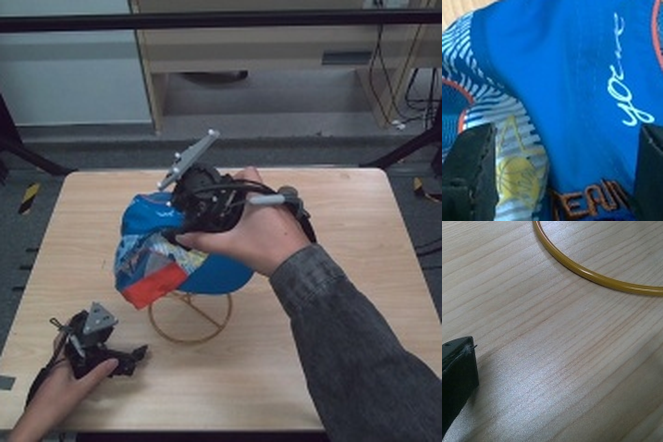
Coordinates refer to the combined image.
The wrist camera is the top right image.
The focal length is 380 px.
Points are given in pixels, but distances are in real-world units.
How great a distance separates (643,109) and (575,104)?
3.2 centimetres

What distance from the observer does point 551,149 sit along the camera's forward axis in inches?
4.53

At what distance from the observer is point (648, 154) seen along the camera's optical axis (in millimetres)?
89

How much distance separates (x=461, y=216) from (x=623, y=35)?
0.109 m

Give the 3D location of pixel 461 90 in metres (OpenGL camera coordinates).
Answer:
(-0.036, 0.008, -0.147)

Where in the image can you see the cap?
(584, 95)

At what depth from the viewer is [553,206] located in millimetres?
113

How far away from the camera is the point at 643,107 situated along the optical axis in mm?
145

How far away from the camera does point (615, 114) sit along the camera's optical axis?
0.137 m

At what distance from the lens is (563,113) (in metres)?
0.120

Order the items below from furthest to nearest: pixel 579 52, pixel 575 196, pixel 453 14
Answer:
pixel 453 14 → pixel 579 52 → pixel 575 196

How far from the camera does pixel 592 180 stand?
116mm

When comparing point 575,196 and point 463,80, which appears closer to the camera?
point 575,196

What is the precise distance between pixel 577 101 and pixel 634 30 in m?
0.050

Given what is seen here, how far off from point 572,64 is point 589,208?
0.049 m

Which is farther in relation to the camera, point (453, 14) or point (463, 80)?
point (453, 14)

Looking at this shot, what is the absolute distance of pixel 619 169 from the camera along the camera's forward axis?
12.4 centimetres

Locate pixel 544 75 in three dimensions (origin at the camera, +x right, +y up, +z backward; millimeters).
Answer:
(-3, 11, -122)
